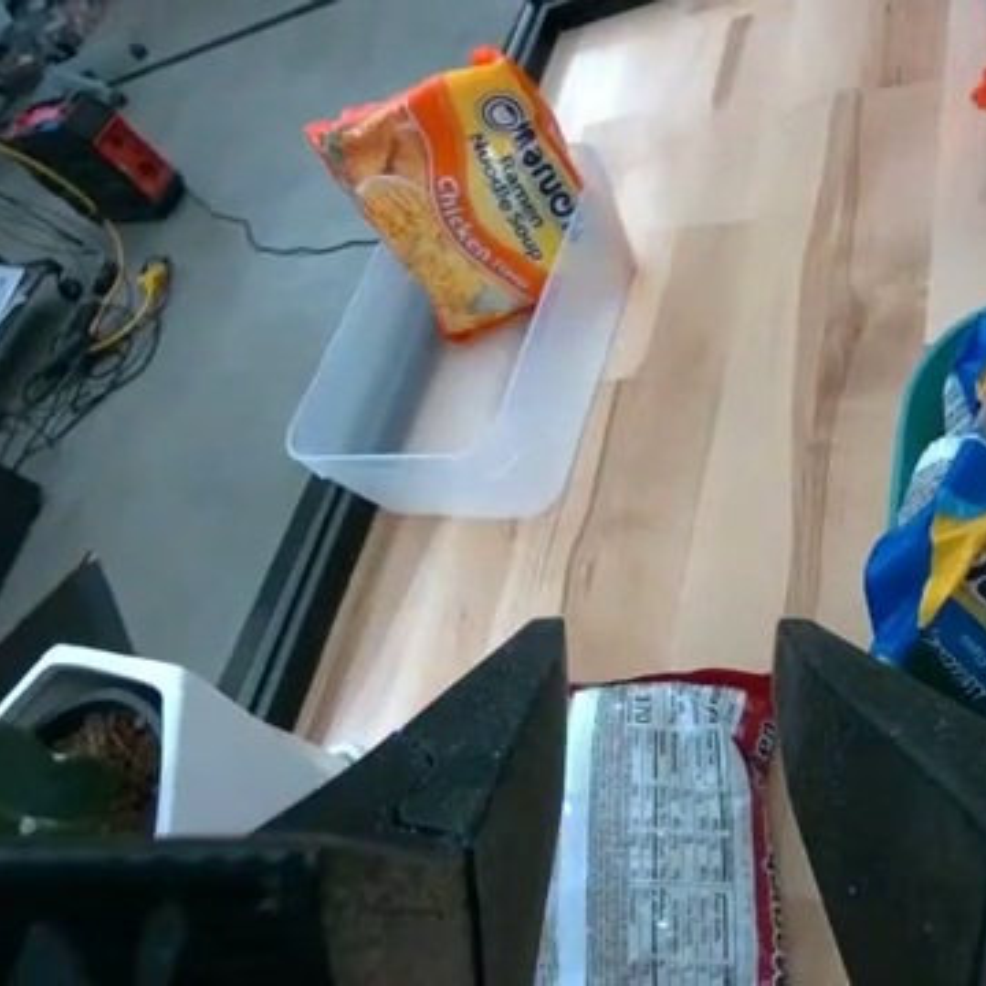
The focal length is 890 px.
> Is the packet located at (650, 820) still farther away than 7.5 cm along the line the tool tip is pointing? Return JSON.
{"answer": true}
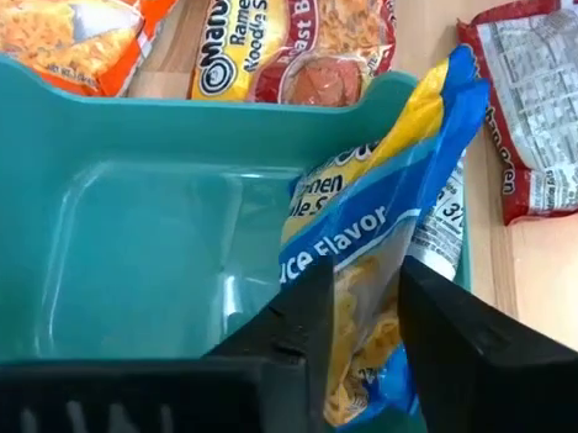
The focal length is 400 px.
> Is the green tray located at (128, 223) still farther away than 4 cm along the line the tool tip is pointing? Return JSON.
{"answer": true}
